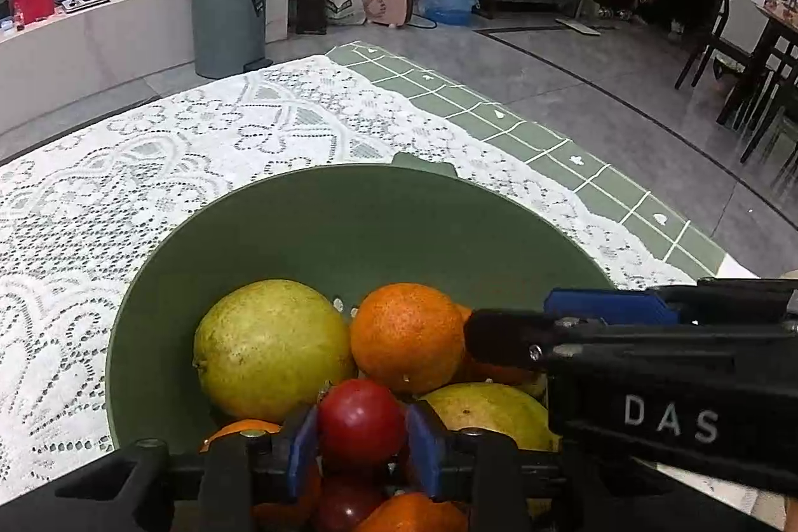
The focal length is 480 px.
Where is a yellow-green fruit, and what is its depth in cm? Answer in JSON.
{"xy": [272, 341], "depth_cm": 17.6}
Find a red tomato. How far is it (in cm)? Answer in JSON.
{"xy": [361, 421], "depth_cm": 14.6}
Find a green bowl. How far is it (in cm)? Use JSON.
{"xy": [340, 229], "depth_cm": 23.3}
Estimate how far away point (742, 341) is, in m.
0.07
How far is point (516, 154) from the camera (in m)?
0.41
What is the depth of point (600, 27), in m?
2.82
